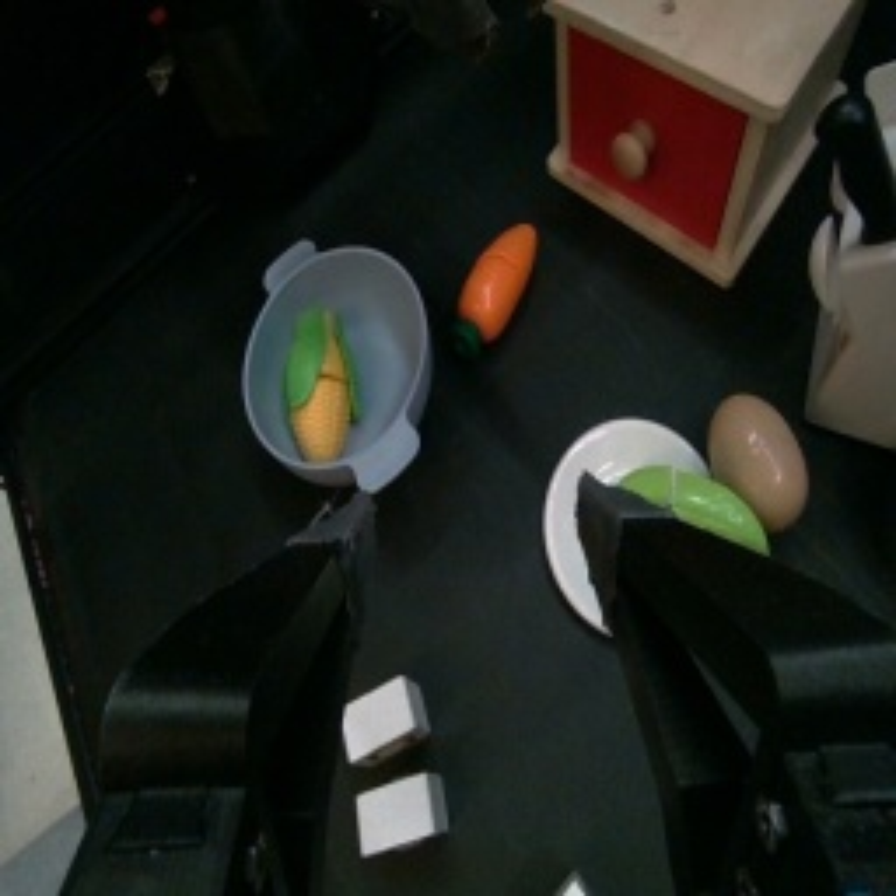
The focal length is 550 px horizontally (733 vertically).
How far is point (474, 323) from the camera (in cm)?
42.1
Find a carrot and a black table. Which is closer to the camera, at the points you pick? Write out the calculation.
Carrot: pixel (502, 278), depth ≈ 42.5 cm
Black table: pixel (211, 386), depth ≈ 48.3 cm
Comparison: 42.5 < 48.3
Closer: carrot
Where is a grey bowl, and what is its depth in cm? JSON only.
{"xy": [390, 351], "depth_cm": 43.6}
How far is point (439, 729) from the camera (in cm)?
33.7
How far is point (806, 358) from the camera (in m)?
0.384
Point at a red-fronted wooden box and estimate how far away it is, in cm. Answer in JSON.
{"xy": [677, 134], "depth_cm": 37.8}
